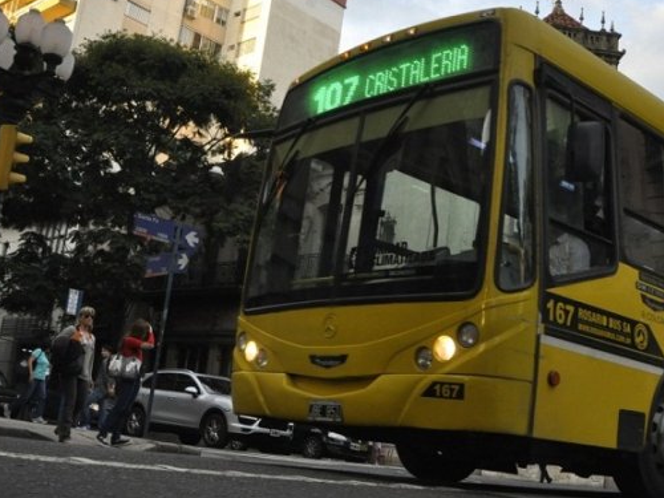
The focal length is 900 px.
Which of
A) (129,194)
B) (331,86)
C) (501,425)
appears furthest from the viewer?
(129,194)

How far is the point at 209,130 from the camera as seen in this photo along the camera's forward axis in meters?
31.5

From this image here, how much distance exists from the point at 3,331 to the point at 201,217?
65.8 feet

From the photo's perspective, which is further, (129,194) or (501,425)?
(129,194)

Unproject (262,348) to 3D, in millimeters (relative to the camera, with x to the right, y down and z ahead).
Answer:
(-531, 760, 6924)

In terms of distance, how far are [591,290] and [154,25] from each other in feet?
157

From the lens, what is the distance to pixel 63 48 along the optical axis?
11.6 m

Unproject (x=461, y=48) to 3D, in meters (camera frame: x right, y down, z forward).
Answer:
(0.93, -1.45, 6.46)

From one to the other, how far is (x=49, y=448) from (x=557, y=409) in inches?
138

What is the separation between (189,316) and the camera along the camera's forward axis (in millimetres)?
34609

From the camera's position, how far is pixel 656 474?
6454mm

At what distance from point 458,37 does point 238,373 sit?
307 centimetres

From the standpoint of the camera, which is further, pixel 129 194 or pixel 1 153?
pixel 129 194

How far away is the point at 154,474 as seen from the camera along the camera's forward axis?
15.6ft

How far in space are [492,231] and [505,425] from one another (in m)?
1.22

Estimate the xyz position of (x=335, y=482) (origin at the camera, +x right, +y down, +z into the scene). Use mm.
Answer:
(21, 1438, 5558)

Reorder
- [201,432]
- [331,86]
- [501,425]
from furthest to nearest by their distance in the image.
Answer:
[201,432] > [331,86] > [501,425]

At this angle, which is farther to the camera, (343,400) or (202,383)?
(202,383)

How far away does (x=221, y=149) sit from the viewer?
3079 cm

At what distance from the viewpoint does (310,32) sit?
52125mm

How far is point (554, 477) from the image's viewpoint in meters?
21.0

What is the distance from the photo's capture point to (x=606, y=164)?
258 inches

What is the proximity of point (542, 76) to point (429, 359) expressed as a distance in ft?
6.99
